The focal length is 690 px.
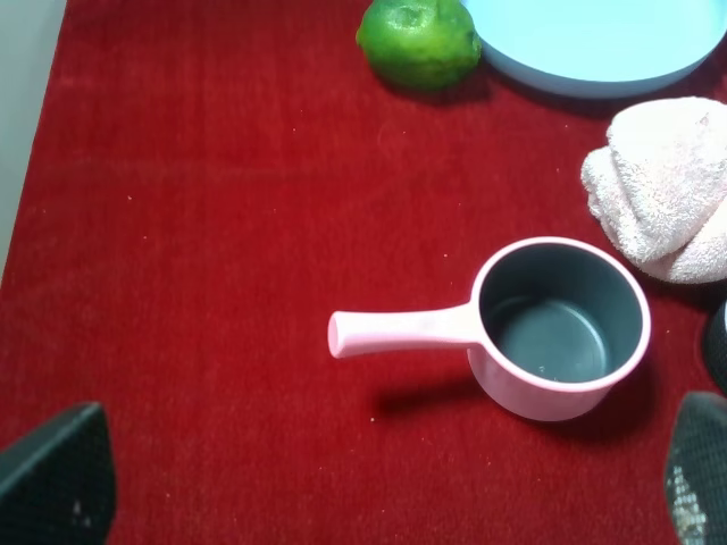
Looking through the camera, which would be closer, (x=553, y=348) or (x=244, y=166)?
(x=553, y=348)

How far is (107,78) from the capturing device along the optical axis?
50.8 cm

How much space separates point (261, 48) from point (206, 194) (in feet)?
0.465

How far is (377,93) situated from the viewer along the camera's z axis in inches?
19.73

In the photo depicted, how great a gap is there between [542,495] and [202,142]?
1.027 ft

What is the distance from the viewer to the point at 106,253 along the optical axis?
0.429 m

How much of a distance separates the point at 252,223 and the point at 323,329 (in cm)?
9.0

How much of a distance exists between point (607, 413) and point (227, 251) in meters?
0.241

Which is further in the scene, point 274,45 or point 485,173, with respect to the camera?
point 274,45

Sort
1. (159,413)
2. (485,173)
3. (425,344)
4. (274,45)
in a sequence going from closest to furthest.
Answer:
(425,344)
(159,413)
(485,173)
(274,45)

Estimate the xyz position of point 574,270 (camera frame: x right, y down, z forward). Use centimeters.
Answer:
(11.2, -0.4, 38.0)

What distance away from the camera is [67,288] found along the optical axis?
41.6 cm

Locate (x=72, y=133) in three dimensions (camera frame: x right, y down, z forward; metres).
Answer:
(-0.206, -0.099, 0.480)

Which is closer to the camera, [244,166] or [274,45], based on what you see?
[244,166]

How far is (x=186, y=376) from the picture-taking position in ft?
1.270

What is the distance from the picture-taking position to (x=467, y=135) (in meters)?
0.480

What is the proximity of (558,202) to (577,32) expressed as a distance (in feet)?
0.532

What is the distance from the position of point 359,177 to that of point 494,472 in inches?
8.25

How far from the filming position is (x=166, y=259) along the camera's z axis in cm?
42.7

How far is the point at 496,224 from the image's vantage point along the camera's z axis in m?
0.441

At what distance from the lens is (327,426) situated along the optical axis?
371 mm

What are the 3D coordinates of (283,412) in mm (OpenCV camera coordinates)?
(-47, 74, 376)

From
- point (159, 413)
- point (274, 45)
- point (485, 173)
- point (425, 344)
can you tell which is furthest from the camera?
point (274, 45)
